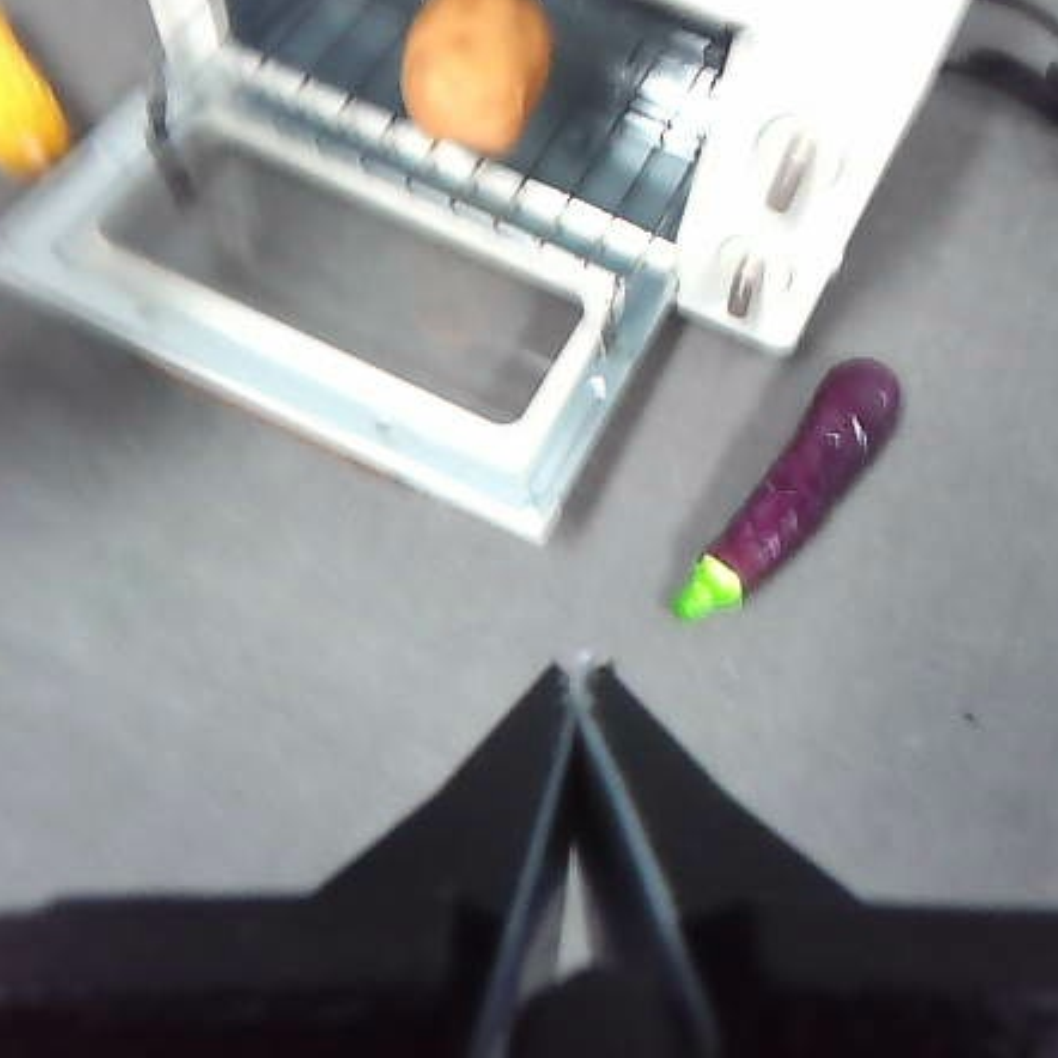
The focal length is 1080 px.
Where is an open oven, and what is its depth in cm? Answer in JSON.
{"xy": [829, 77], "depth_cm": 40.5}
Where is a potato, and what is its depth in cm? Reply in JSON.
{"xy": [477, 58], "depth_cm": 46.6}
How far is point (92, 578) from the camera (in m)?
0.484
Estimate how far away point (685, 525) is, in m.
0.532
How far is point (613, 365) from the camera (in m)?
0.524
